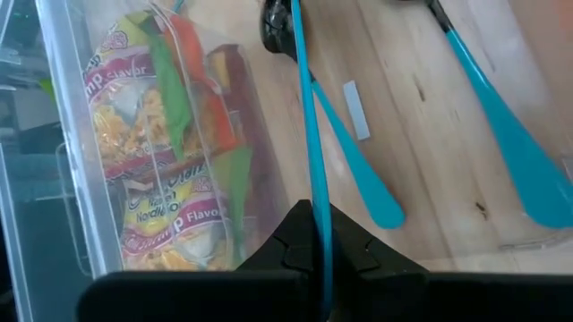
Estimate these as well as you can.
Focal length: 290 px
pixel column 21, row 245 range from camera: 9.0 in
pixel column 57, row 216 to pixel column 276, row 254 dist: 10.6 in
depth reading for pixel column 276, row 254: 2.5 in
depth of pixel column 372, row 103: 7.7 in
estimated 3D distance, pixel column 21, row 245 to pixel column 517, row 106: 13.9 in
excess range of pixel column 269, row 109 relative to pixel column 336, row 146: 1.5 in
